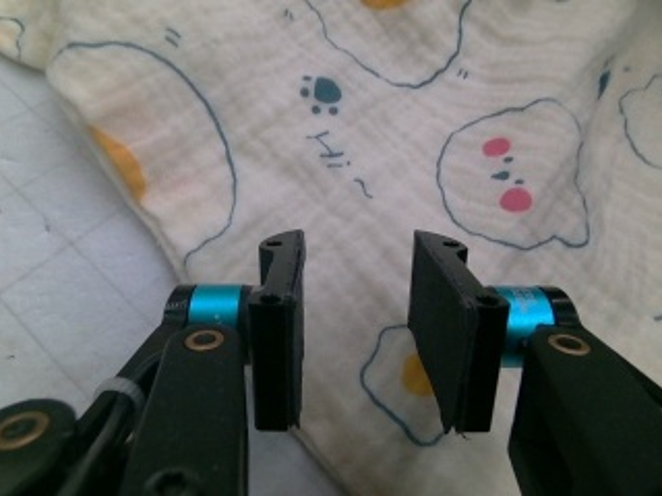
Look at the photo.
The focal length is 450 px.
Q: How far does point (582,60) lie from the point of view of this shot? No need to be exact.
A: 18cm
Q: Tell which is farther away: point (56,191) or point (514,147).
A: Point (514,147)
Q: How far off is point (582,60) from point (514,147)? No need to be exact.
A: 6cm
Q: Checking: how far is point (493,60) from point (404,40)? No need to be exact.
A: 4cm
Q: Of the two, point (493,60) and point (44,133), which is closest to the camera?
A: Point (44,133)
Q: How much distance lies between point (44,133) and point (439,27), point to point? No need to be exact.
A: 15cm
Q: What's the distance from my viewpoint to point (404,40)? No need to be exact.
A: 18cm
